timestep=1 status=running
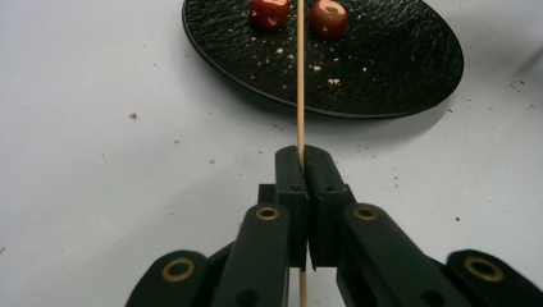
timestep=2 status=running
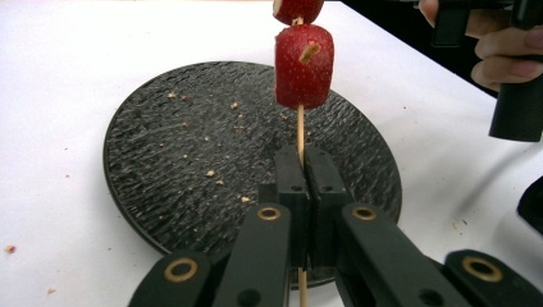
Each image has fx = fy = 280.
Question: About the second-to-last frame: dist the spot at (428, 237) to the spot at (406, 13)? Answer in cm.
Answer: Approx. 19.7 centimeters.

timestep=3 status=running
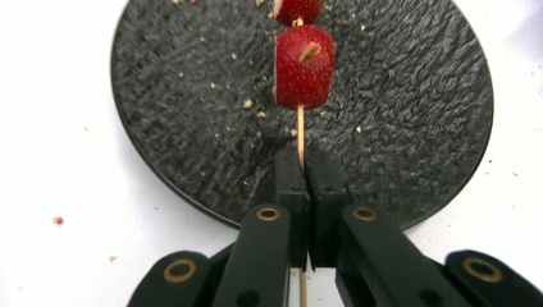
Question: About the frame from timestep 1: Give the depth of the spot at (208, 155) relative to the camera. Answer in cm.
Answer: Approx. 15.3 centimeters.

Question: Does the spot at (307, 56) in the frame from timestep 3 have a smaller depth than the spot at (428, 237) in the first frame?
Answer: Yes.

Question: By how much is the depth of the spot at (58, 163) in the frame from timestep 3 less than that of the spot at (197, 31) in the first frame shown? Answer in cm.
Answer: 4.1 centimeters.

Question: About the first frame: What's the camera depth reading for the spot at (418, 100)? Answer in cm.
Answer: Approx. 16.9 centimeters.

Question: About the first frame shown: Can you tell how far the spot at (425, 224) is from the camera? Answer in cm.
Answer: Approx. 14.3 centimeters.

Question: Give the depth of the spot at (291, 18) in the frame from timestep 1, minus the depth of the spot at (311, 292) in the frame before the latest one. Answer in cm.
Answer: 6.9 centimeters.

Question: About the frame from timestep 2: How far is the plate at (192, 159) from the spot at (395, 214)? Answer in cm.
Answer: Approx. 14.0 centimeters.

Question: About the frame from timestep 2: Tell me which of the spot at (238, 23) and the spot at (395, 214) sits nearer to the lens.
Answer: The spot at (395, 214).

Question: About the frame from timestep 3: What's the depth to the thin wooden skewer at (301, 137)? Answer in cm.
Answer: Approx. 10.5 centimeters.

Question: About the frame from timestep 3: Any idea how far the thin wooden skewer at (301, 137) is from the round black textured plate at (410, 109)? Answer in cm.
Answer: Approx. 8.8 centimeters.

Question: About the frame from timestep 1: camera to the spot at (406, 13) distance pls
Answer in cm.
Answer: Approx. 24.0 centimeters.

